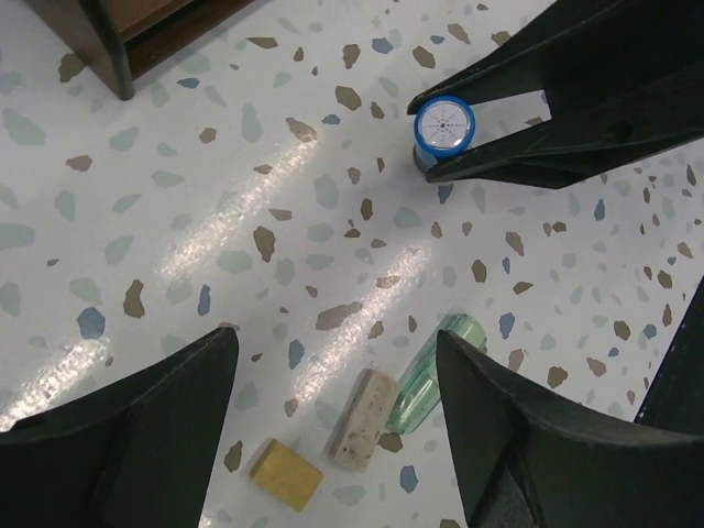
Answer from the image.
<question>How long is the tan rectangular eraser at 287,475 in actual size? (in inches)</question>
<answer>1.4</answer>
<question>Which of these is closer to the viewer: the wooden organiser at 121,37 or the tan rectangular eraser at 287,475?</question>
<answer>wooden organiser</answer>
